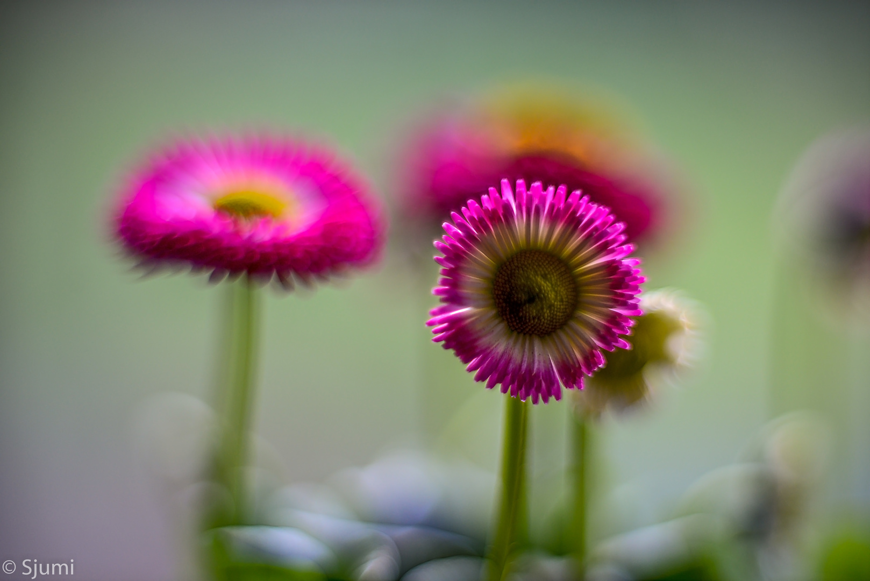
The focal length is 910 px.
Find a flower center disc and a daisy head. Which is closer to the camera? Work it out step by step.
Flower center disc: at (535, 292), depth: about 9.1 cm
Daisy head: at (534, 157), depth: about 14.0 cm
Compare the depths: 9.1 < 14.0
Answer: flower center disc
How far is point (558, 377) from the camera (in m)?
0.09
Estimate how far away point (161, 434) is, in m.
0.17
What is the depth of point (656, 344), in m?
0.12
